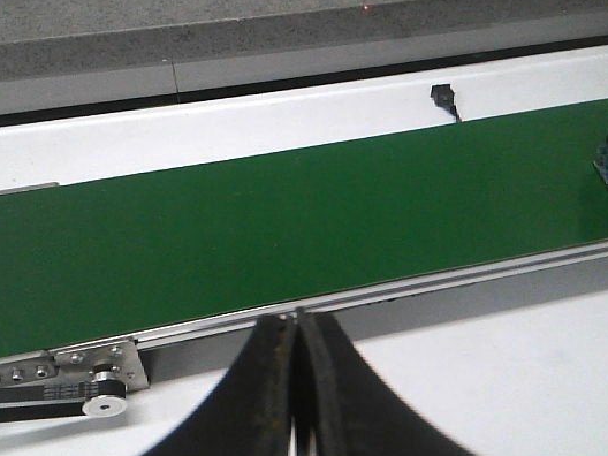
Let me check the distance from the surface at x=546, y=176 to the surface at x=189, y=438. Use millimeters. Approx. 435 mm.
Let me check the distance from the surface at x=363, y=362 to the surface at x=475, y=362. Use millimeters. Approx. 360 mm.
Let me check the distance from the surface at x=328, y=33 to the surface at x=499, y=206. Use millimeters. Approx. 284 mm.
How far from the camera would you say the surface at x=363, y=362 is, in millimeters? Approx. 93 mm.
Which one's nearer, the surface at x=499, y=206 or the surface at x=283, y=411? The surface at x=283, y=411.
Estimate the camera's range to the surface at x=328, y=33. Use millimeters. Approx. 602 mm.
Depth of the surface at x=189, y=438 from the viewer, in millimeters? Approx. 71 mm.
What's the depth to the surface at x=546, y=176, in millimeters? Approx. 449 mm.
